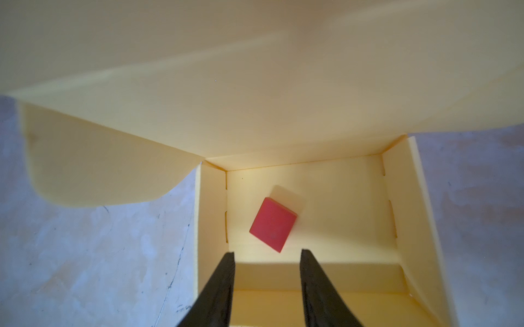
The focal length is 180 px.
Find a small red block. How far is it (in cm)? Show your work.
Location: (271, 226)
Endpoints: (256, 216), (289, 232)
Span in the image = sqrt((289 - 256)^2 + (232 - 216)^2) = 37 px
Real span ≈ 3.0 cm
Depth = focal length * real span / span in the image = 180 * 3.0 / 37 = 14.6 cm
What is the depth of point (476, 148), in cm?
14.5
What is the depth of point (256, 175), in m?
0.177
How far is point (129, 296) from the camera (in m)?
0.179
